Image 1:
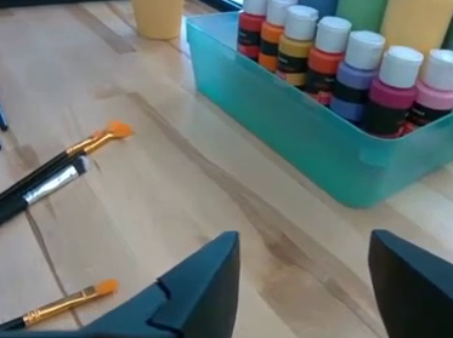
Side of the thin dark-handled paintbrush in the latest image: left.
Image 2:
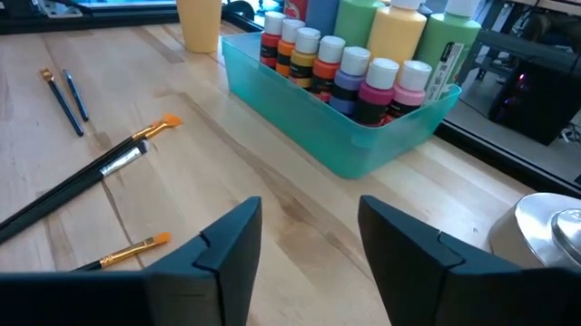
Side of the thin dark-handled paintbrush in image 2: left.
